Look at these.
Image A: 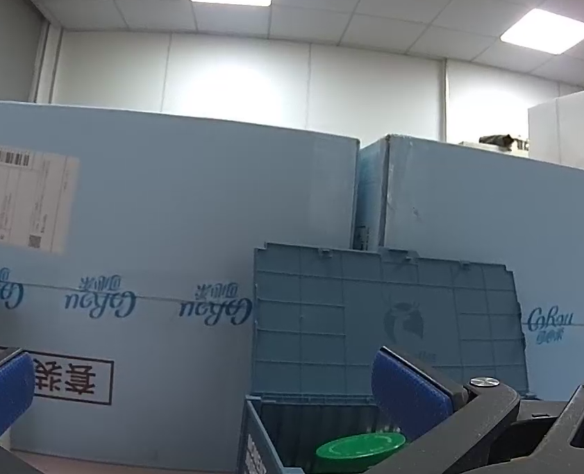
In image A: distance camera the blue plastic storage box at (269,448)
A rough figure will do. 0.22 metres.
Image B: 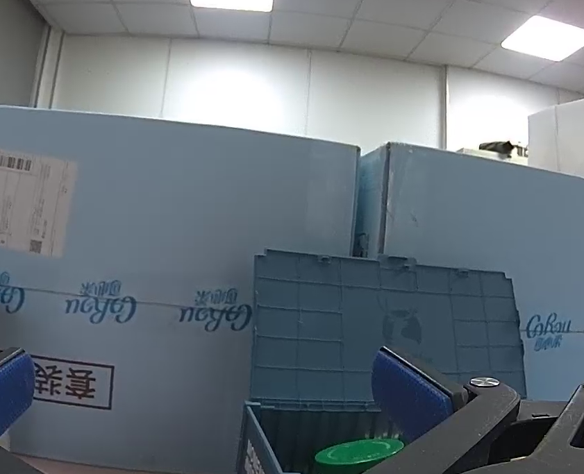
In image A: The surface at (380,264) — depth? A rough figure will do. 0.35 metres.
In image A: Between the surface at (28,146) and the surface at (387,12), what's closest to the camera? The surface at (28,146).
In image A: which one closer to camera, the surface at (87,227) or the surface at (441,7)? The surface at (87,227).
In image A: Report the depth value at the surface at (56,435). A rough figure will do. 0.35 metres.
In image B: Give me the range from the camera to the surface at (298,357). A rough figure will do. 0.31 metres.
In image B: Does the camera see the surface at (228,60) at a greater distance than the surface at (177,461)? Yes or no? Yes.
